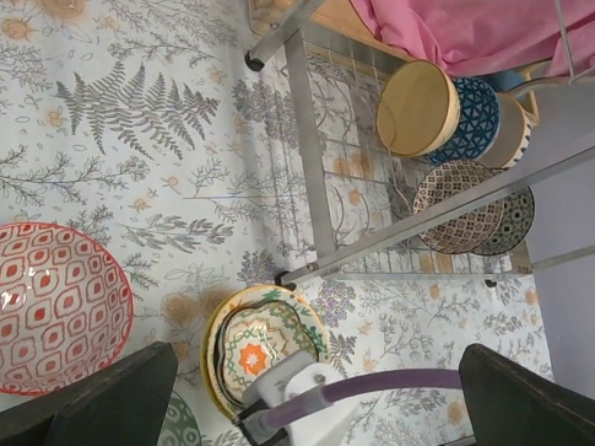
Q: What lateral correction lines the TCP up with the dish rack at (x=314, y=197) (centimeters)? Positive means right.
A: -0.8
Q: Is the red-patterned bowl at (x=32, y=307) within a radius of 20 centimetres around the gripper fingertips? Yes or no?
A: No
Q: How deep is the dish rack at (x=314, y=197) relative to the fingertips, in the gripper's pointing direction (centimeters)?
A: 30.0
